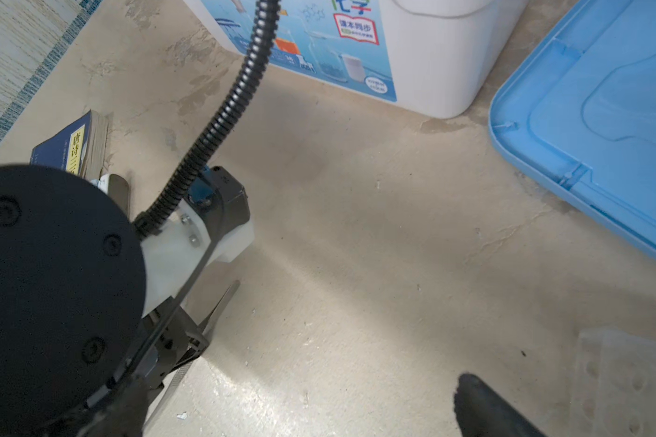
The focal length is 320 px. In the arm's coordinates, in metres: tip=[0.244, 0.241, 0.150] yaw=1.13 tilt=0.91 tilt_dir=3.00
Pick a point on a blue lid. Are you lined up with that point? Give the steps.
Blue lid: at (623, 112)
Where the gripper would land, going straight down: (370, 374)
Offset right in the picture ≈ 0.174 m
Offset up in the picture ≈ 0.144 m
Picture right, in the arm's axes = (cos(yaw), sin(yaw)) = (cos(1.13), sin(1.13)) = (0.427, 0.904)
Picture up, in the arm's axes = (-sin(yaw), cos(yaw)) = (-0.904, 0.427)
Move = offset right · picture right + offset up · picture up = 0.174 · (0.427, 0.904) + 0.144 · (-0.904, 0.427) = (-0.056, 0.219) m
New position = tip + move = (0.244, 0.241) + (-0.056, 0.219) = (0.188, 0.460) m
Distance to move = √((-0.056)² + 0.219²) = 0.226 m
Lined up (within 0.02 m)? 0.226 ≥ 0.02, so no
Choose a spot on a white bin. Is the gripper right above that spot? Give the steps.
White bin: at (398, 18)
Where the gripper would land, going straight down: (370, 374)
Offset right in the picture ≈ 0.046 m
Offset up in the picture ≈ 0.168 m
Picture right, in the arm's axes = (cos(yaw), sin(yaw)) = (cos(1.13), sin(1.13)) = (0.427, 0.904)
Picture up, in the arm's axes = (-sin(yaw), cos(yaw)) = (-0.904, 0.427)
Move = offset right · picture right + offset up · picture up = 0.046 · (0.427, 0.904) + 0.168 · (-0.904, 0.427) = (-0.132, 0.113) m
New position = tip + move = (0.244, 0.241) + (-0.132, 0.113) = (0.112, 0.354) m
Distance to move = √((-0.132)² + 0.113²) = 0.174 m
Lined up (within 0.02 m)? 0.174 ≥ 0.02, so no
